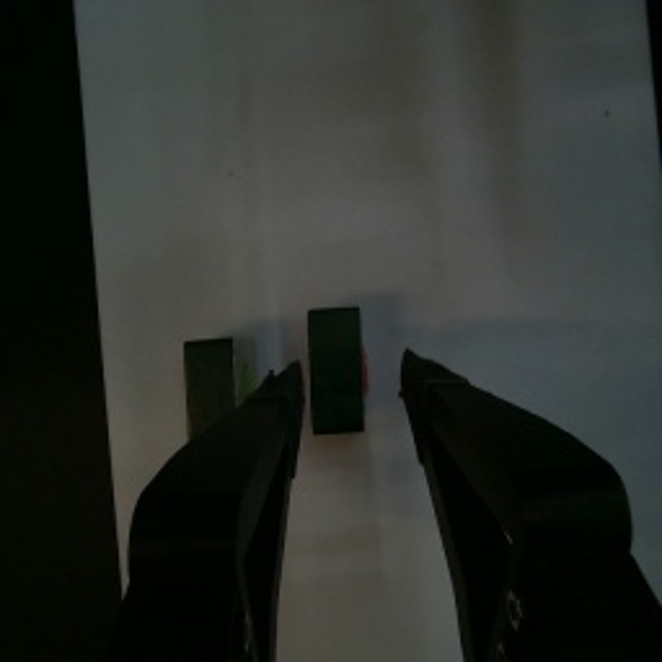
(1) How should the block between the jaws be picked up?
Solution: Grip it by its long sides.
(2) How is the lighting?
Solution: The image is very dim, with the edges nearly black.
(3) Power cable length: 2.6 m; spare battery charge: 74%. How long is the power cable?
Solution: The power cable is 2.6 m long.
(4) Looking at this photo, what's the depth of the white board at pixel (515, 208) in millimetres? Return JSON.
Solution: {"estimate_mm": 190}
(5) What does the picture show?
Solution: An open two-jawed gripper reaches toward two dark rectangular blocks on a pale surface in dim light.
